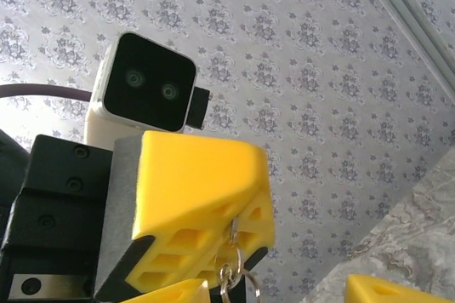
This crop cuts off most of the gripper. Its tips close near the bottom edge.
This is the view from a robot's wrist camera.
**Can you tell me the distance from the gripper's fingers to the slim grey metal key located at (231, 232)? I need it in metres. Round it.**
0.02

